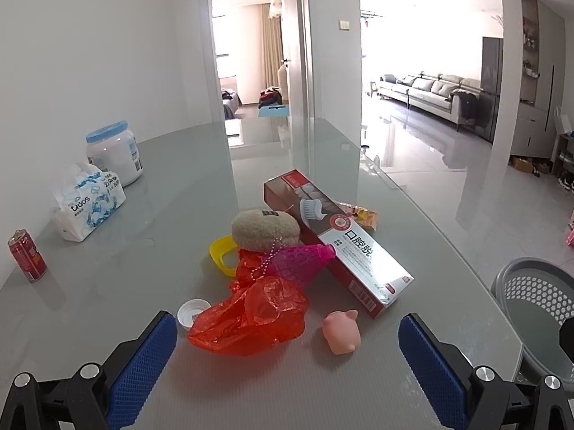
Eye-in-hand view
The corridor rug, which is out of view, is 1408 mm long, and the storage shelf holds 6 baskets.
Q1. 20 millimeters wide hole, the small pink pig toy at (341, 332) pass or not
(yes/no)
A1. no

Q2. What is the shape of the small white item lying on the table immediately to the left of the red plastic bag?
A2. Round

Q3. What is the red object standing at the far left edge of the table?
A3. Can

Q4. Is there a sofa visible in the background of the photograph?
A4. Yes, a sofa is visible in the background.

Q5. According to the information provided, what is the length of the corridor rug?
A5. 1408 mm

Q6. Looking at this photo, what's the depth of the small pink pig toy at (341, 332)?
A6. ~241 millimeters

